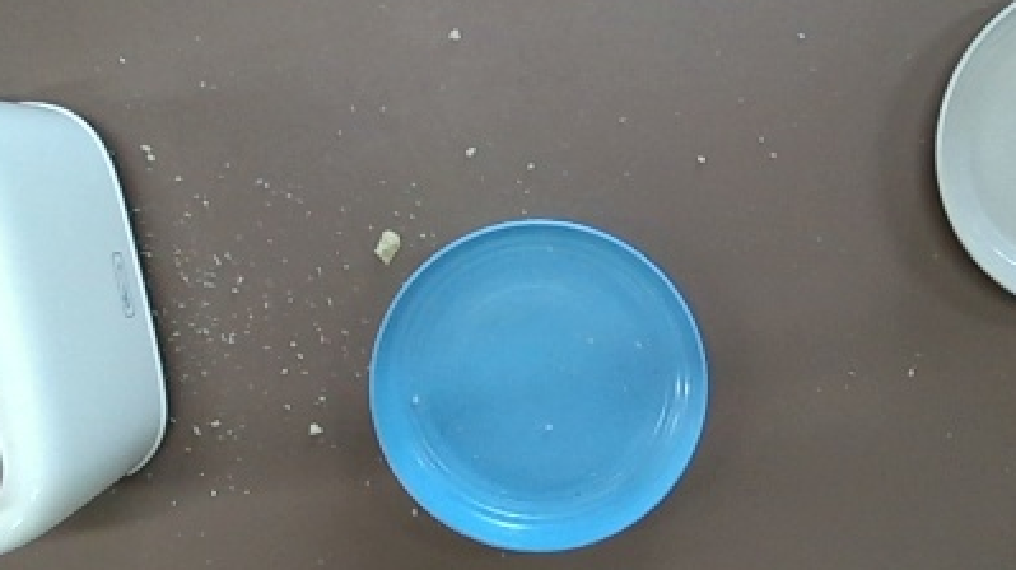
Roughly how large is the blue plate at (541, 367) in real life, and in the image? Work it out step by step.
Physical size: about 19.7 cm
Opposite edges: (420, 504), (656, 268)
Apparent size = sqrt((656 - 420)^2 + (504 - 268)^2) = 334 px
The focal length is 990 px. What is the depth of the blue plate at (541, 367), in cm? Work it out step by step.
Depth = focal length * physical size / apparent size = 990 * 19.7 / 334 = 58.4 cm
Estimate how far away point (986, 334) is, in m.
0.589
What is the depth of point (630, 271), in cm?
57.5
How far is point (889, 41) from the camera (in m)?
0.575
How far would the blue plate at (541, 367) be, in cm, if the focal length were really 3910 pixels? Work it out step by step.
Depth = focal length * physical size / apparent size = 3910 * 19.7 / 334 = 230.6 cm
